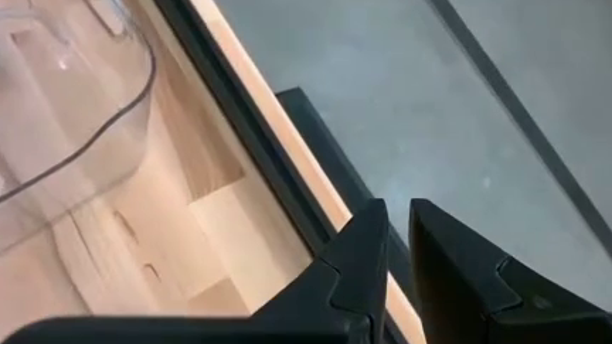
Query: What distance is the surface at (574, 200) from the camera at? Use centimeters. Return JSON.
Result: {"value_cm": 143.5}
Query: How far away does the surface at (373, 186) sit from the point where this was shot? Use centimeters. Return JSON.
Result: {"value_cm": 128.7}
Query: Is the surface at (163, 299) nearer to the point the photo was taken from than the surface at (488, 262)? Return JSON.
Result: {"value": false}
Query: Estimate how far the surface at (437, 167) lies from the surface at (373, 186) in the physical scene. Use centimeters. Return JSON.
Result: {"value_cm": 22.1}
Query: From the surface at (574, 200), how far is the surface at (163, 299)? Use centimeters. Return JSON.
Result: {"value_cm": 149.5}
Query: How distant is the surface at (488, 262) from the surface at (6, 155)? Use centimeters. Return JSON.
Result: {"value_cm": 32.0}
